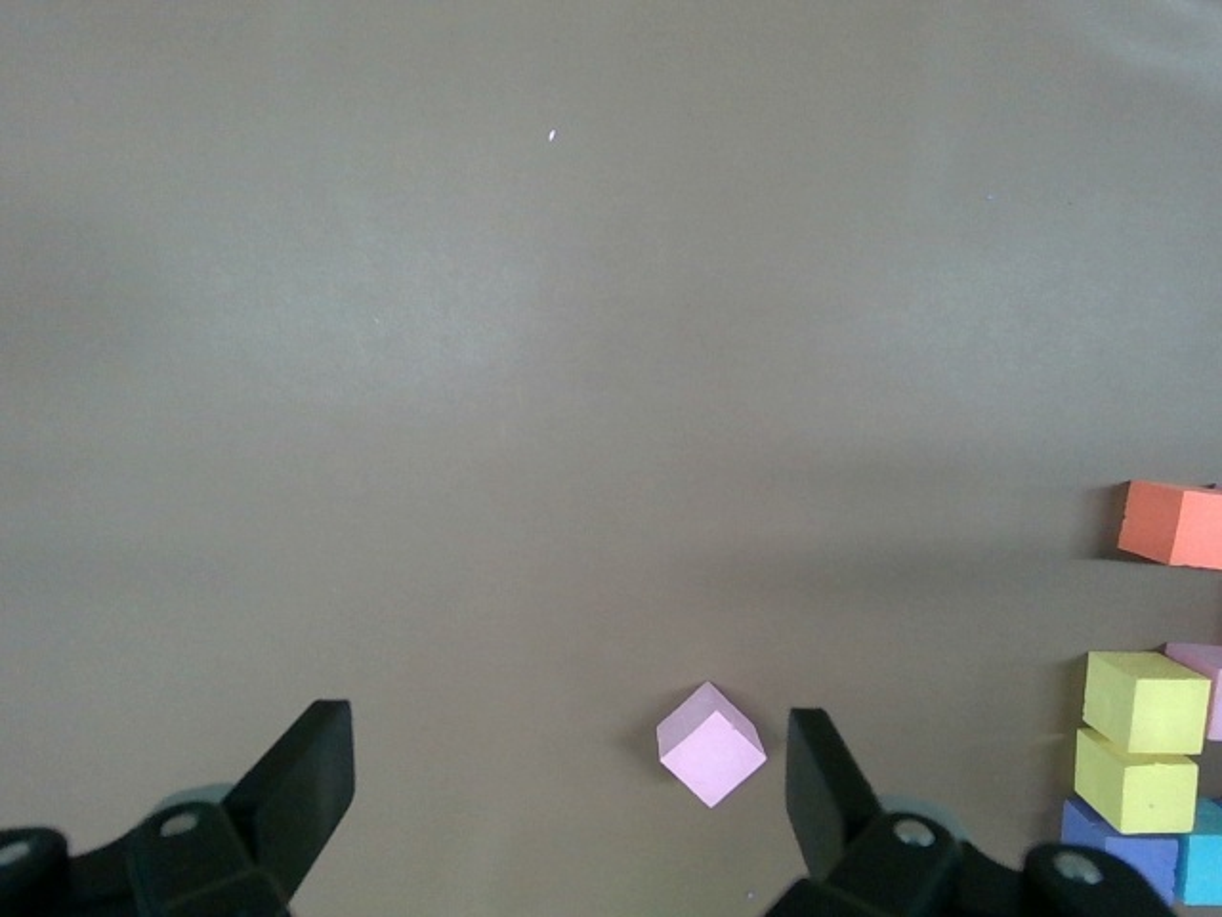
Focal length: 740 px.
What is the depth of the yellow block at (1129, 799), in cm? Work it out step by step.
Real size ≈ 6.6 cm
Edge pixels: (1120, 832), (1142, 755)
Size in pixels = √((1142 − 1120)² + (832 − 755)²) = 80 px
Distance from the camera = focal length × real size / size in pixels = 740 × 6.6 / 80 = 61.0 cm
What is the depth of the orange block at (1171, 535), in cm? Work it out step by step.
Real size ≈ 6.2 cm
Edge pixels: (1169, 564), (1177, 486)
Size in pixels = √((1177 − 1169)² + (564 − 486)²) = 78 px
Distance from the camera = focal length × real size / size in pixels = 740 × 6.2 / 78 = 58.8 cm
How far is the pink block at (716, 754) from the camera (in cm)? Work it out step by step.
Real size ≈ 8.0 cm
Edge pixels: (676, 709), (742, 783)
Size in pixels = √((742 − 676)² + (783 − 709)²) = 99 px
Distance from the camera = focal length × real size / size in pixels = 740 × 8.0 / 99 = 59.8 cm
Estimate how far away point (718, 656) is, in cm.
64.8
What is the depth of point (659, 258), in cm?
60.7
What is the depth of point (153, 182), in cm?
60.4
